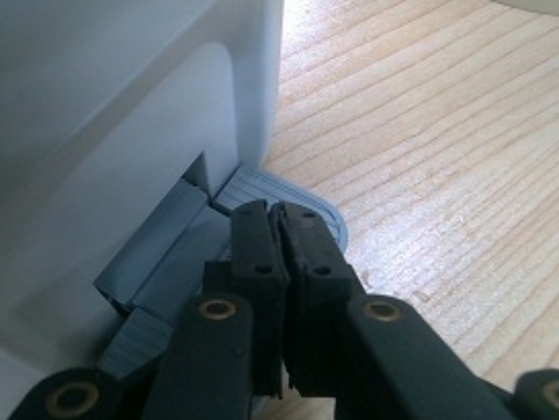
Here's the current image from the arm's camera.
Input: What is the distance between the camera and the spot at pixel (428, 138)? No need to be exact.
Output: 6 in
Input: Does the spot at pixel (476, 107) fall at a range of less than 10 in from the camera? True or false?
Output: true
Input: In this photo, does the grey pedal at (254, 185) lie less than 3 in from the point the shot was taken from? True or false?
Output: false
